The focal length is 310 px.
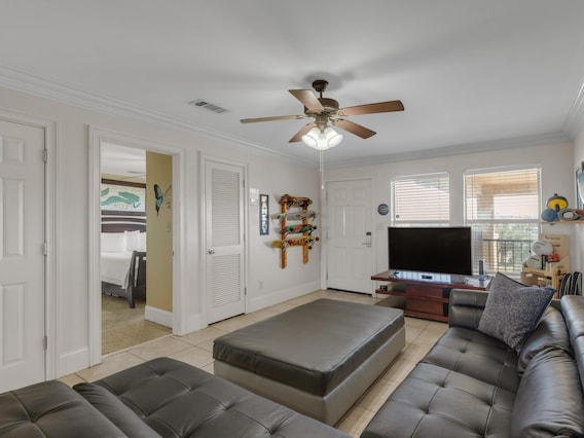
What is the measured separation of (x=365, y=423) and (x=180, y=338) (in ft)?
7.83

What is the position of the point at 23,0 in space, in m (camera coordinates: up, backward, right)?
(1.14, -1.68, -1.39)

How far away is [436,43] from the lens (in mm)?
1976

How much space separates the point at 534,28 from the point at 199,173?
3420 mm

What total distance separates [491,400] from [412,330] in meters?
2.40

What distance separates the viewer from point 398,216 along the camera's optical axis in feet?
17.2

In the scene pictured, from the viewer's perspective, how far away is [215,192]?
13.7 ft

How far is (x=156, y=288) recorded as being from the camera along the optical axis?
169 inches

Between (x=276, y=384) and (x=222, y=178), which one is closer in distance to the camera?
(x=276, y=384)

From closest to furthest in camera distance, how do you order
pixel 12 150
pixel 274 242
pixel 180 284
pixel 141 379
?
pixel 141 379, pixel 12 150, pixel 180 284, pixel 274 242

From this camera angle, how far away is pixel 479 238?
4.49 m

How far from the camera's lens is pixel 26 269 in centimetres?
261

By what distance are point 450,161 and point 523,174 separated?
961 millimetres

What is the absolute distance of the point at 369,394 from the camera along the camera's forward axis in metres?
2.35

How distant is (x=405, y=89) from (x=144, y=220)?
6.81 m

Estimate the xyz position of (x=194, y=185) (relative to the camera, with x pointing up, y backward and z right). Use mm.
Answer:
(414, -3901, -1195)

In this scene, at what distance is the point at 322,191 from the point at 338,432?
4984 mm

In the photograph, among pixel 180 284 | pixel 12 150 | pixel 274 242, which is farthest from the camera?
pixel 274 242

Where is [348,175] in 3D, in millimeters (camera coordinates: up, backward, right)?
(813, -5736, 1049)

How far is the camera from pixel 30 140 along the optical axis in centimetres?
264

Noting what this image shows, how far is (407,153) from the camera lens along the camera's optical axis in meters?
4.99

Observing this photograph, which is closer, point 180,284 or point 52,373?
point 52,373
